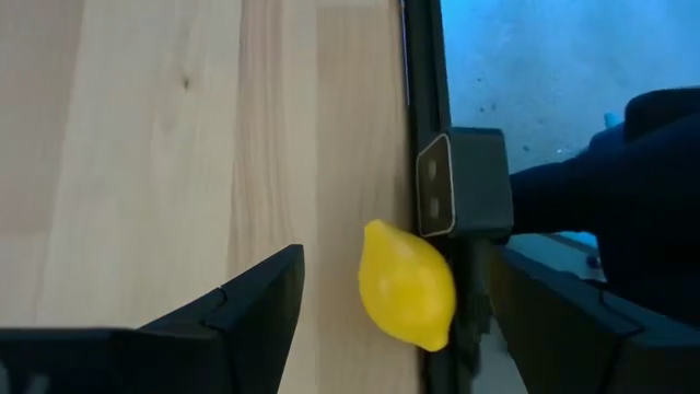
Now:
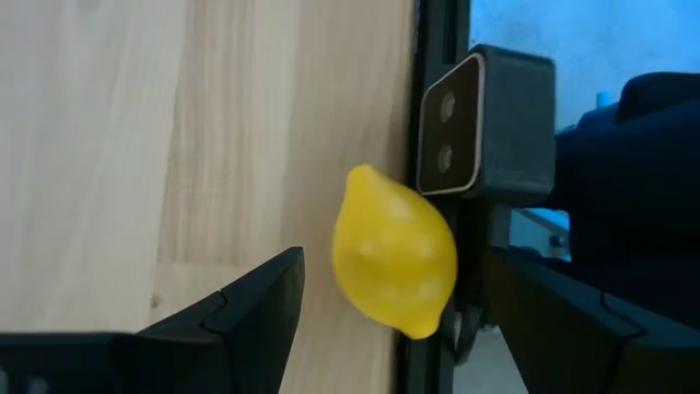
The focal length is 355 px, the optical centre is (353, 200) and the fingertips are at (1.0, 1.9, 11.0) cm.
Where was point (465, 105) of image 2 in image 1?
[442, 170]
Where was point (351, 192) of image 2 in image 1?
[368, 240]
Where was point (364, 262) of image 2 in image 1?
[383, 292]
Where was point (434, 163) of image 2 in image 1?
[428, 211]
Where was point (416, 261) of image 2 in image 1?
[421, 289]
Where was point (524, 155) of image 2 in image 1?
[487, 202]
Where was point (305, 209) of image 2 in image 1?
[335, 255]
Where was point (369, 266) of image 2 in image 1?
[386, 295]
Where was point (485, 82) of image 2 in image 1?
[451, 155]
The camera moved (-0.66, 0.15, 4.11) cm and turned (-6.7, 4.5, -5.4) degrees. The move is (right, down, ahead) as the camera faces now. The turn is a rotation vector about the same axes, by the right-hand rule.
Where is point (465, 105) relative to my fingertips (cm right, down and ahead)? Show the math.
Same point in image 1: (442, 170)
Lens distortion: small
With the camera's turn undone = (442, 170) rotated by (6.7, -4.5, 5.4) degrees = (418, 136)
Shift in x = 418 - 465 = -47 px
Pixels from centre = 418 - 353 = 65 px
Depth = (focal length · move right - pixels from centre · move ahead) / shift = (355 · (-0.66) - 65 · 4.11) / (-47) = (-234.3 - 267.15) / (-47) = -501.45 / (-47) = 10.7 cm
Right of the camera = (x - centre x) · depth / focal length = (465 - 353) · 10.7 / 355 = 3.4 cm
Down from the camera = (y - centre y) · depth / focal length = (105 - 200) · 10.7 / 355 = -2.9 cm
From the fingertips = (right, down, depth) - fingertips = (3.4, -2.9, 10.7) - (1.0, 1.9, 11.0) = (2.4, -4.8, -0.3) cm
Would the fingertips close on that exact spot? no
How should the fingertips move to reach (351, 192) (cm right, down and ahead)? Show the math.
Same point in image 1: (368, 240)
Lens distortion: small
With the camera's turn undone = (368, 240) rotated by (6.7, -4.5, 5.4) degrees = (338, 198)
Shift in x = 338 - 351 = -13 px
Pixels from centre = 338 - 353 = -15 px
Depth = (focal length · move right - pixels from centre · move ahead) / shift = (355 · (-0.66) - (-15) · 4.11) / (-13) = (-234.3 - (-61.65)) / (-13) = -172.65 / (-13) = 13.3 cm
Right of the camera = (x - centre x) · depth / focal length = (351 - 353) · 13.3 / 355 = -0.1 cm
Down from the camera = (y - centre y) · depth / focal length = (192 - 200) · 13.3 / 355 = -0.3 cm
From the fingertips = (right, down, depth) - fingertips = (-0.1, -0.3, 13.3) - (1.0, 1.9, 11.0) = (-1.1, -2.2, 2.3) cm
Would the fingertips close on that exact spot? no
